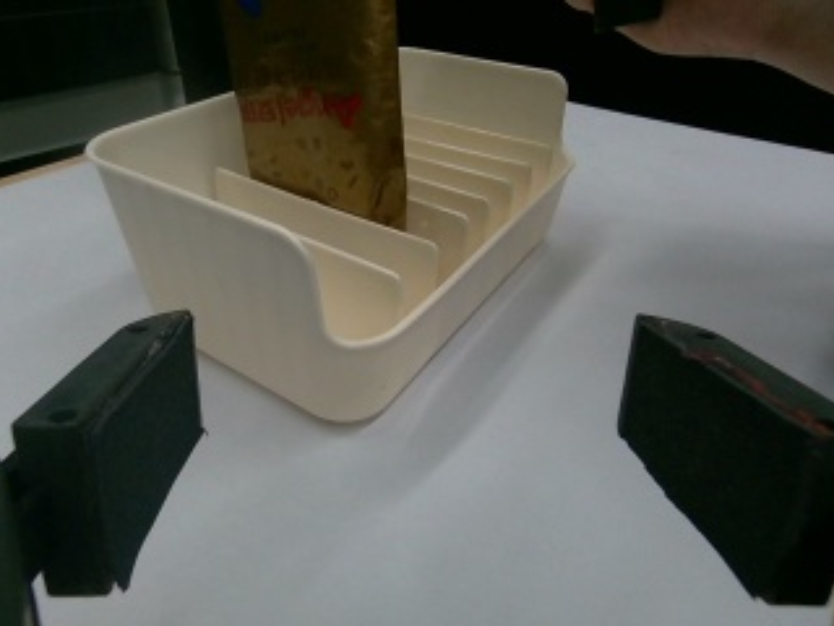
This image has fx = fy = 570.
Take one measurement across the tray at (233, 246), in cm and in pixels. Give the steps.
Physical size ≈ 21.5 cm
Edge pixels: (150, 294), (561, 188)
Apparent size = sqrt((561 - 150)^2 + (294 - 188)^2) = 424 px
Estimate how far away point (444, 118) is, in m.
0.36
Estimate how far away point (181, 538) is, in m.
0.19
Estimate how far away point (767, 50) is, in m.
0.24
